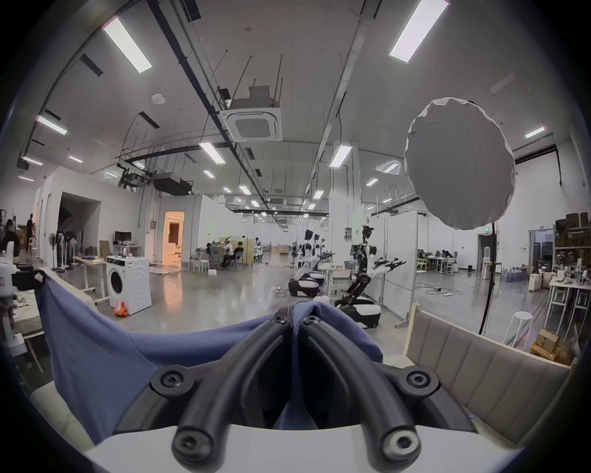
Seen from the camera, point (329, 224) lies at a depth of twenty-one feet.
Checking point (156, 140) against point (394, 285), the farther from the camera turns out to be point (156, 140).
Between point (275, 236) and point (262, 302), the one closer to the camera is point (262, 302).
